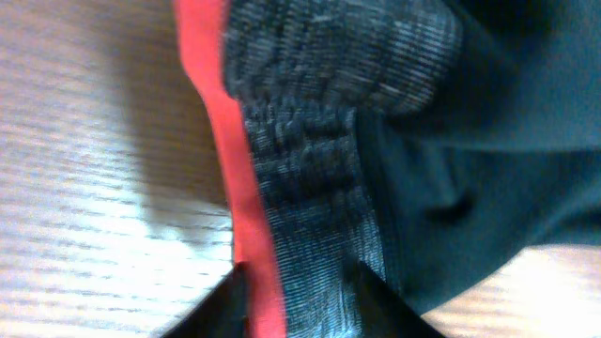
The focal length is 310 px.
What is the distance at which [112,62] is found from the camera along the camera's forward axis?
88 mm

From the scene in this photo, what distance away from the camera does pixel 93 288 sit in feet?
0.359

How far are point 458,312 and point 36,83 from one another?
20.0 cm

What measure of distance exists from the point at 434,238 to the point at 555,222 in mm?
61

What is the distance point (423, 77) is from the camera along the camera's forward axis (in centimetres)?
9.6

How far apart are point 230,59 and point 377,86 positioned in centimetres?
4.5

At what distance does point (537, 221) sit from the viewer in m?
0.132

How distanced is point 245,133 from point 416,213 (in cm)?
7.2

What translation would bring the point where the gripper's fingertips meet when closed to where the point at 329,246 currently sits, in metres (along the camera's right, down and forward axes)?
(0.010, -0.009, 0.004)

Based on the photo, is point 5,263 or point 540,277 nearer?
point 5,263

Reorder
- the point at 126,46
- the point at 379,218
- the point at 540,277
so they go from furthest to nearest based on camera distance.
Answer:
the point at 540,277
the point at 379,218
the point at 126,46

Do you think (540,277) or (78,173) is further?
(540,277)

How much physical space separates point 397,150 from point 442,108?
0.067 feet

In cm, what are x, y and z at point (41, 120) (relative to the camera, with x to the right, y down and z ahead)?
(-7.7, -1.4, 8.9)

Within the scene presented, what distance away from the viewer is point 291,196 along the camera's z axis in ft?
0.320

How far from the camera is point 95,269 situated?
0.107 meters

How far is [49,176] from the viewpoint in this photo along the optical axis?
0.309 feet

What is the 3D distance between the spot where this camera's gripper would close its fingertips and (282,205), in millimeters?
23

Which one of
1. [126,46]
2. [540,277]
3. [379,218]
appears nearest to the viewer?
[126,46]

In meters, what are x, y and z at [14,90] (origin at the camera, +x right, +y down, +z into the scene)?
(-0.081, -0.022, 0.085)

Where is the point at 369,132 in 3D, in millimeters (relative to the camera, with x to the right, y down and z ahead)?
(23, -13, 106)

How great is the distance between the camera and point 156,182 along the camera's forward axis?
10.2cm

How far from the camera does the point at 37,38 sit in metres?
0.082

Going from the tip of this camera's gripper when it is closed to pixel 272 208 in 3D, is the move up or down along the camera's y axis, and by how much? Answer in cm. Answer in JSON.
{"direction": "up", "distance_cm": 2.1}

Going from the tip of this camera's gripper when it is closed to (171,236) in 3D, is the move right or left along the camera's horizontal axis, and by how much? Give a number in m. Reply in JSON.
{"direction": "left", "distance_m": 0.046}

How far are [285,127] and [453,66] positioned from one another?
0.188ft
